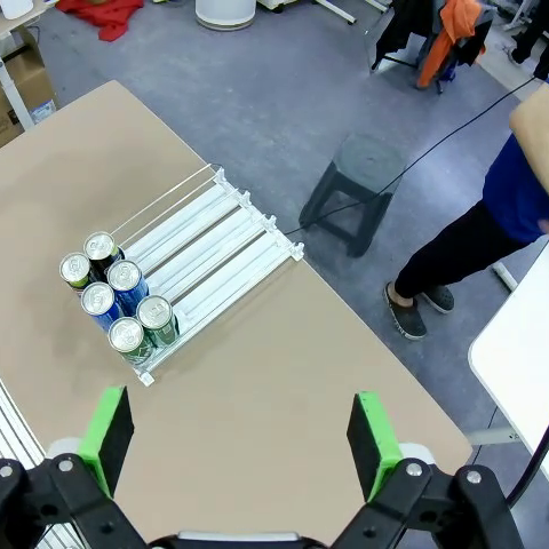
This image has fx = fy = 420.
> Is the width of the green can seen at (x=154, y=313) too great for fingers that open to 0.9 in? Reply YES or NO.
YES
> the spot where the rack seen at (x=203, y=256) is: what camera-relative move (left/right, up/down, forward/back) gets the green can seen at (x=154, y=313) there? I need it in inches.
right: 2.2 in, up: 3.7 in and forward: 7.3 in
